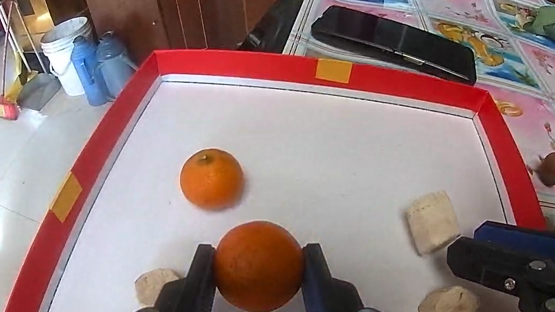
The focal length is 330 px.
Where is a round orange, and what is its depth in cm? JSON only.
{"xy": [257, 257], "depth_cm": 10.3}
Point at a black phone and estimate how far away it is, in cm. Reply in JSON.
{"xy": [347, 29], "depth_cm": 29.7}
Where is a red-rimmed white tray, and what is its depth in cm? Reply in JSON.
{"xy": [335, 145], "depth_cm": 19.8}
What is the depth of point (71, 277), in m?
0.145
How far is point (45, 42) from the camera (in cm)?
139.7
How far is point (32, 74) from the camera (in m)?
1.701
